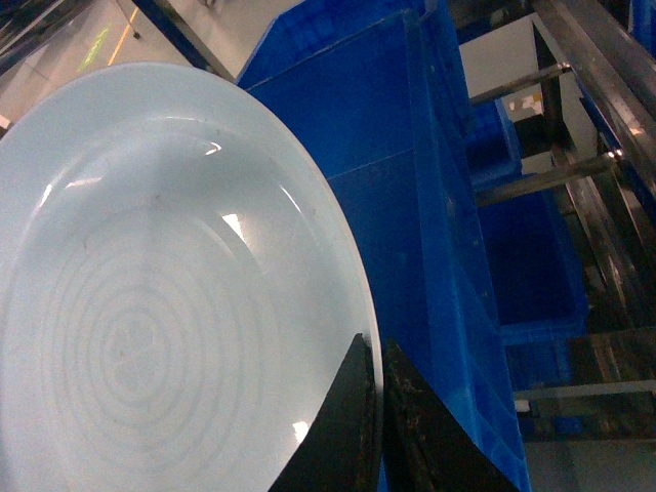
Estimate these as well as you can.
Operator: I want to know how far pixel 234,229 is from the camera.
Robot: 125 mm.
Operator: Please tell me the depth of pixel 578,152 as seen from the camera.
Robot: That's 930 mm.
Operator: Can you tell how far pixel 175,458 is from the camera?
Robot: The depth is 124 mm.
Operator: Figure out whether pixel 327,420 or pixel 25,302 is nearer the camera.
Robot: Going with pixel 327,420.
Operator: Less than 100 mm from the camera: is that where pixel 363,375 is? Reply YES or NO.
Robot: YES
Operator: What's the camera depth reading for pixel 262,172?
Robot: Estimated at 117 mm.
